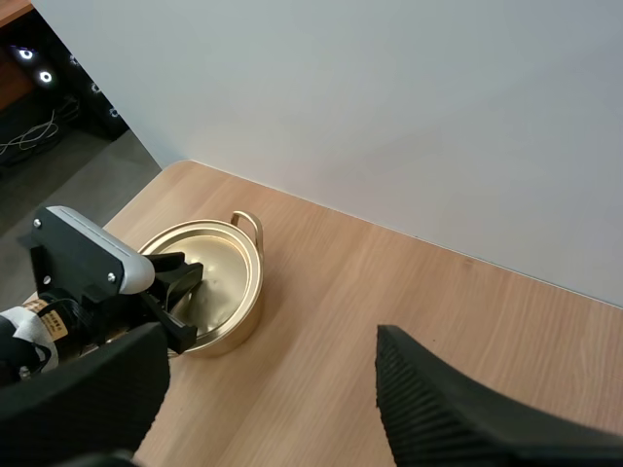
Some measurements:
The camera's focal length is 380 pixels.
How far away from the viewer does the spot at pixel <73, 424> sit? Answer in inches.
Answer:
2.9 in
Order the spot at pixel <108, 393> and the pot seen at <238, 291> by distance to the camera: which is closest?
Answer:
the spot at pixel <108, 393>
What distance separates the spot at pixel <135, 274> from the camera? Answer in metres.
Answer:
0.277 m
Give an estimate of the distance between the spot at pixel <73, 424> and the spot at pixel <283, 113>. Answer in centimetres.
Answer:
41.8 cm
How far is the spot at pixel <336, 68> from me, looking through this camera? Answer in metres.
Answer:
0.352 m
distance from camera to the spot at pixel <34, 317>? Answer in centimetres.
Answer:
28.0 cm
